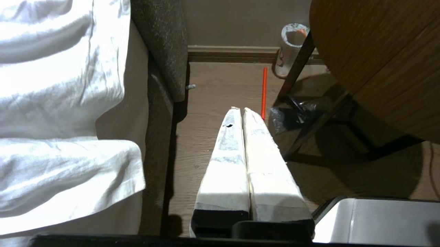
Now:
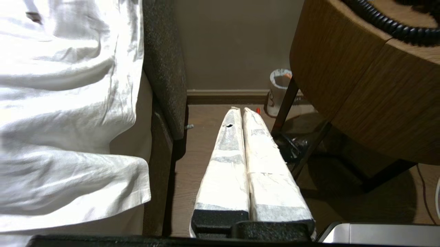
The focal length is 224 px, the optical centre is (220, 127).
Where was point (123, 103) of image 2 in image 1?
[107, 74]
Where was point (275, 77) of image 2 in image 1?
[287, 33]
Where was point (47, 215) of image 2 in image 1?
[24, 215]
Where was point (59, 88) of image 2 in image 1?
[16, 59]
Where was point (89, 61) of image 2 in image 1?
[56, 19]
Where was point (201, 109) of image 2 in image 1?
[203, 67]
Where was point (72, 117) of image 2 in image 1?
[36, 100]
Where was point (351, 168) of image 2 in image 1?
[359, 135]
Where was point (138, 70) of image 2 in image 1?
[124, 29]
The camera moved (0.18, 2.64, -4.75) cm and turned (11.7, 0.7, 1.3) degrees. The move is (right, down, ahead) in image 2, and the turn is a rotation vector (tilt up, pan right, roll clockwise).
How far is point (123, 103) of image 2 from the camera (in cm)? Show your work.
Same point in image 1: (107, 74)
Lens distortion: small
Without the rotation = (107, 74) rotated by (-11.7, -0.7, -1.3) degrees = (106, 123)
Disparity in y = 123 - 103 = 20 px
Pixels from centre = 123 - 127 = -4 px
Depth = (focal length * move down - pixels from centre * move ahead) / disparity = (224 * 2.64 - (-4) * (-4.75)) / 20 = (591.36 - 19) / 20 = 572.36 / 20 = 28.6 cm
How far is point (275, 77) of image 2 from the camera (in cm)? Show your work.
Same point in image 1: (287, 33)
Lens distortion: small
Without the rotation = (287, 33) rotated by (-11.7, -0.7, -1.3) degrees = (279, 82)
Disparity in y = 82 - 77 = 5 px, too small to triangulate
Estimated depth: about 83.6 cm
